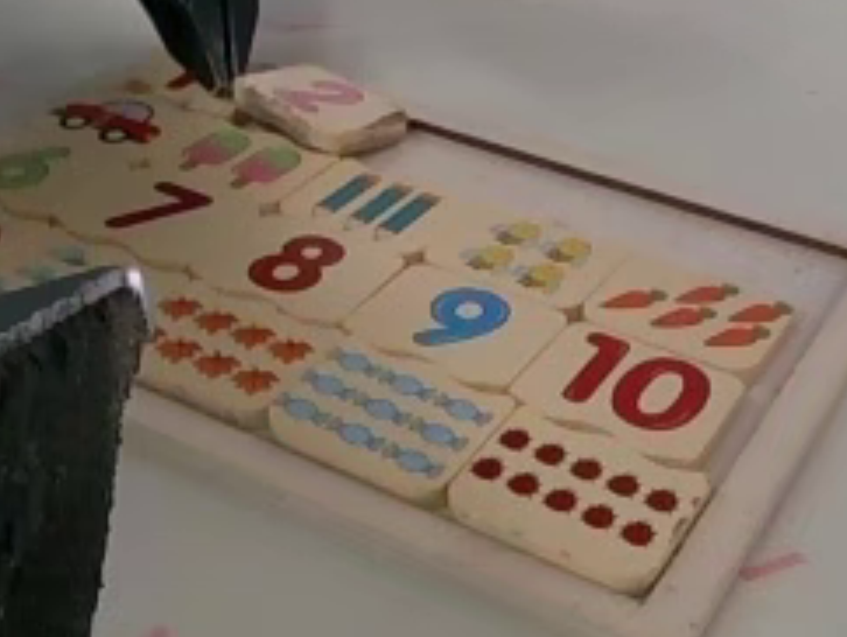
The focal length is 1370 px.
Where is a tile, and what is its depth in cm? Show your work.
Position in the image: (551, 491)
Opposite edges: (476, 455), (679, 542)
Span in pixels = sqrt((679 - 476)**2 + (542 - 455)**2) = 221 px
True span ~ 3.6 cm
Depth = focal length * true span / span in pixels = 1370 * 3.6 / 221 = 22.3 cm
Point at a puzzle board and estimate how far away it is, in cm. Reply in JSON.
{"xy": [428, 509], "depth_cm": 21.7}
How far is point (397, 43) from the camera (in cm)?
37.6
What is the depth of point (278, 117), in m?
0.322
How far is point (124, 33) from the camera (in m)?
0.374
